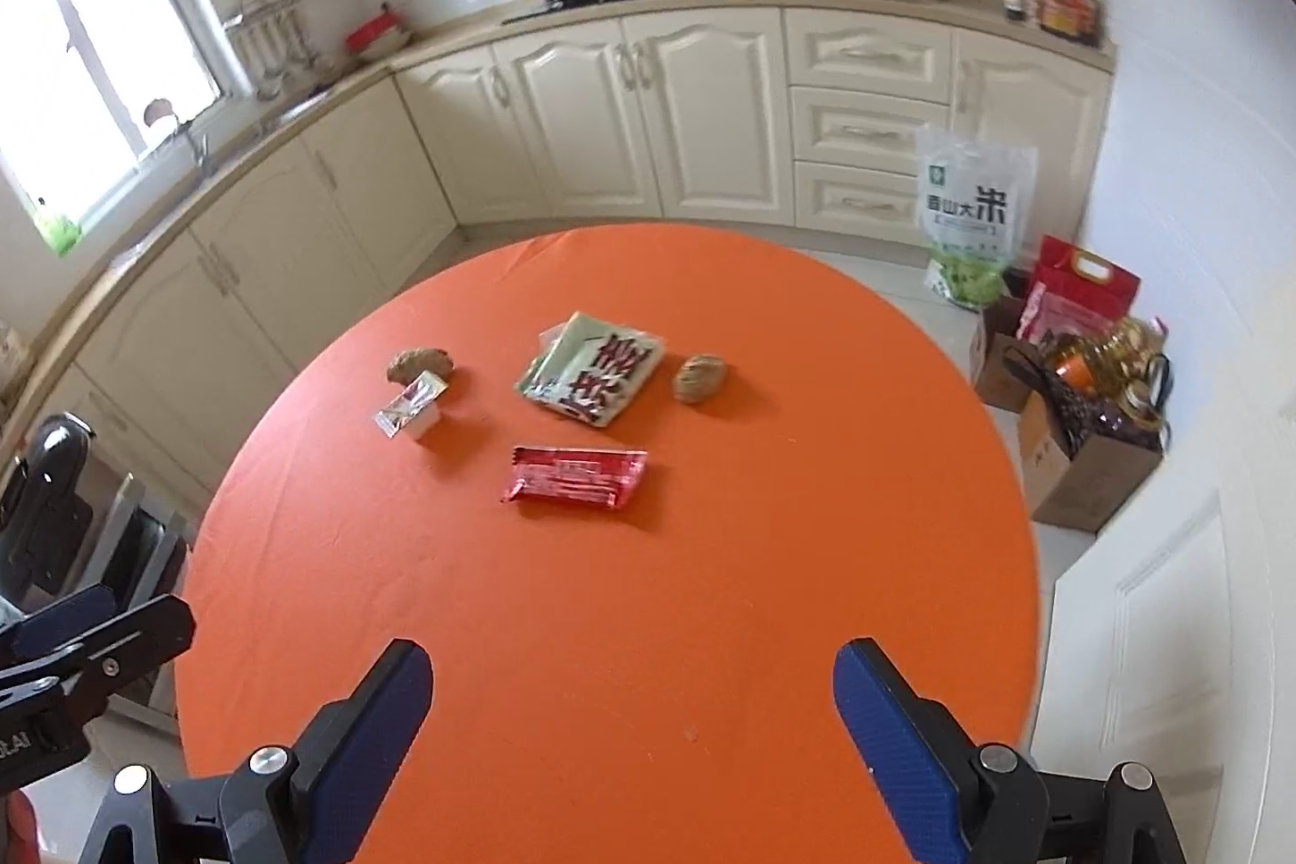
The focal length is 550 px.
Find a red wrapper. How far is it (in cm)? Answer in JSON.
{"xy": [576, 477], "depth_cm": 30.4}
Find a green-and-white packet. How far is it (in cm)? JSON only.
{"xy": [592, 370], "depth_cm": 33.0}
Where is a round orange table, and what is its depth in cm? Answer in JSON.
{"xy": [606, 709], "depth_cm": 23.8}
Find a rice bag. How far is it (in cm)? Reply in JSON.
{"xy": [976, 213], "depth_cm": 107.1}
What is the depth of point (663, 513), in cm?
28.6
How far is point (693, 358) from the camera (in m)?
0.319
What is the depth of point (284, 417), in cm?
41.5
